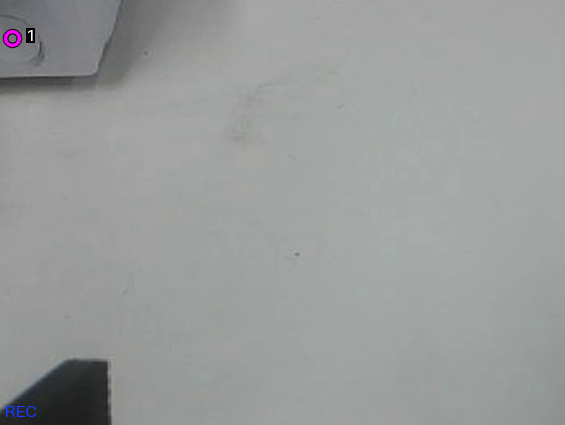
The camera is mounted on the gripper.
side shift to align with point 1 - left by 18.5 cm
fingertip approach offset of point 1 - 39.3 cm
